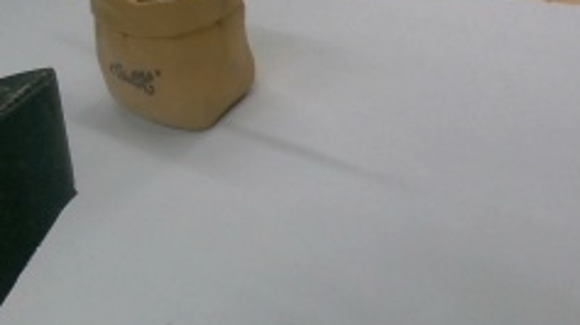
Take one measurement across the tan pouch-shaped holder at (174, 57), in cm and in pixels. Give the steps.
Physical size ≈ 7.5 cm
Edge pixels: (99, 48), (242, 32)
Size in pixels = √((242 − 99)² + (48 − 32)²) = 144 px
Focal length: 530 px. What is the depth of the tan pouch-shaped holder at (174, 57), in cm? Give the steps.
Distance from the camera = focal length × physical size / size in pixels = 530 × 7.5 / 144 = 27.6 cm
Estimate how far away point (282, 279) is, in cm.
20.3
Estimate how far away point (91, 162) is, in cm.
27.1
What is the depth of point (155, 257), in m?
0.218
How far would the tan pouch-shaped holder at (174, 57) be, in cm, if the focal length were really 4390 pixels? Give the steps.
Distance from the camera = focal length × physical size / size in pixels = 4390 × 7.5 / 144 = 228.6 cm
